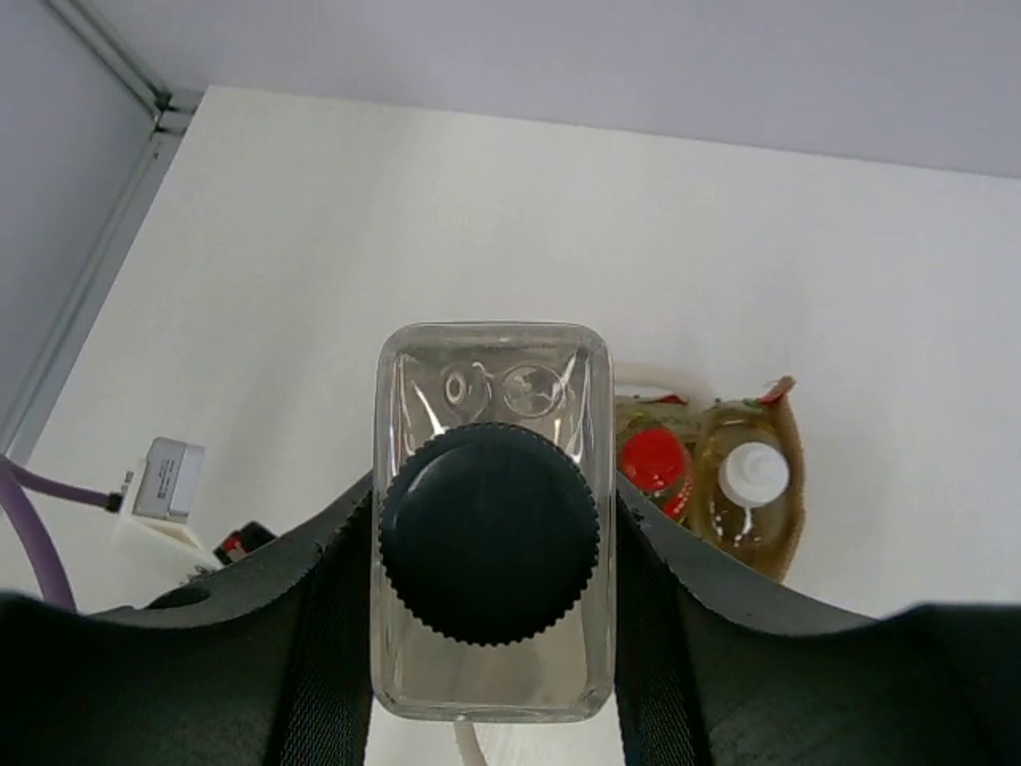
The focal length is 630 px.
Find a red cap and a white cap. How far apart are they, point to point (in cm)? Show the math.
Red cap: pixel (654, 454), depth ≈ 30.1 cm
White cap: pixel (753, 474), depth ≈ 30.8 cm
Difference in the image plane ≈ 5.2 cm
Depth difference = 30.8 - 30.1 = 0.7 cm
Distance = √(difference in the image plane² + depth difference²) = √(5.2² + 0.7²) = 5.2 cm
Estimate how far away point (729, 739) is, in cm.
6.2
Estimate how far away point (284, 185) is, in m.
0.648
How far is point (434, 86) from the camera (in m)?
0.620
